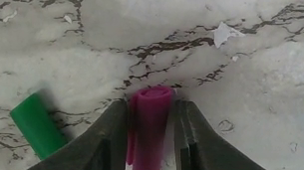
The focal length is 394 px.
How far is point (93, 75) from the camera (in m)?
0.15
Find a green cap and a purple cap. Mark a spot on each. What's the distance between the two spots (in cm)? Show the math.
Green cap: at (39, 126), depth ≈ 14.6 cm
Purple cap: at (149, 135), depth ≈ 14.7 cm
Difference in the image plane ≈ 4.1 cm
Depth difference = 14.7 - 14.6 = 0.1 cm
Total distance = sqrt(difference in the image plane^2 + depth difference^2) = sqrt(4.1^2 + 0.1^2) = 4.1 cm
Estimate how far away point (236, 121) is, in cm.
15.2
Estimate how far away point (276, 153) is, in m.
0.16
